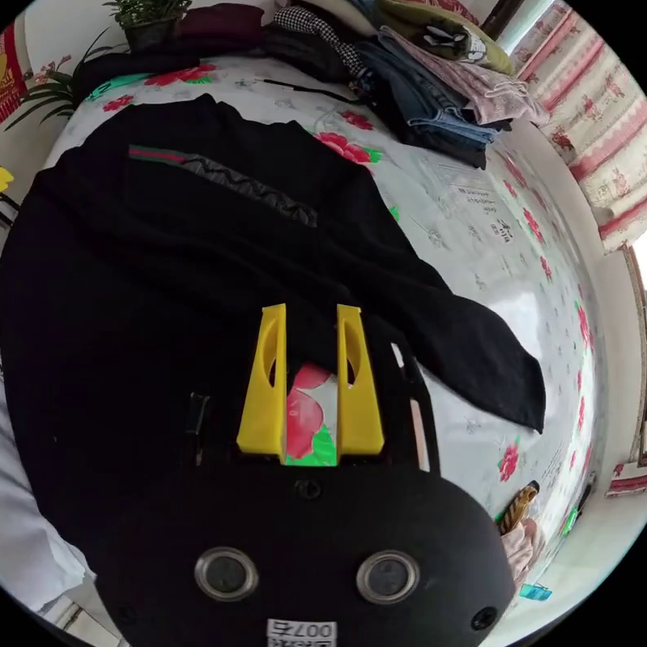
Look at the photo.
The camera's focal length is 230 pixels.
camera depth of point (436, 364):
25.6 cm
depth of point (453, 408):
27.3 cm
point (383, 409) observed depth:
7.1 cm
point (419, 228) distance from viewpoint:
33.0 cm
